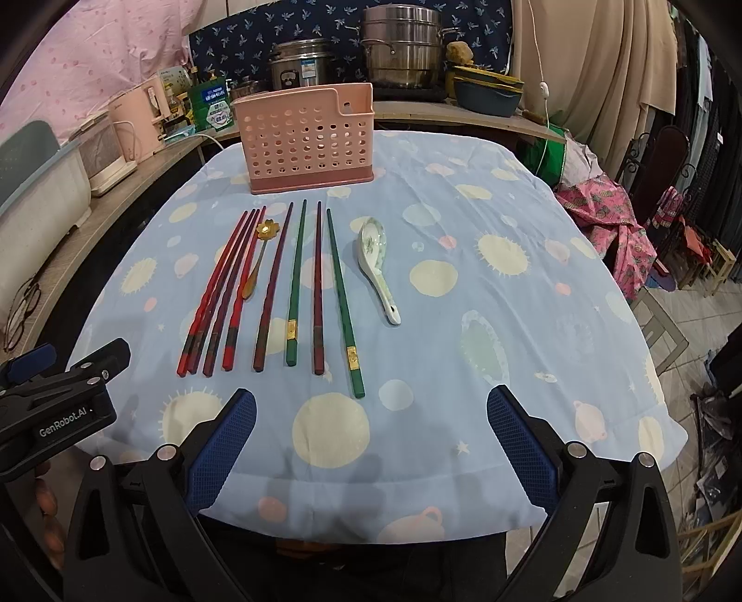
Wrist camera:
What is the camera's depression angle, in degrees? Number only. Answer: 50
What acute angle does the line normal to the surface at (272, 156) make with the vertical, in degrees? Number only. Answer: 89
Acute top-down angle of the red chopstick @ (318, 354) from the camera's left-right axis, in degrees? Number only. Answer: 83
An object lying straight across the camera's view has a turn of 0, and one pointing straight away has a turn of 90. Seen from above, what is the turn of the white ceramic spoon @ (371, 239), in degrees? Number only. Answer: 85
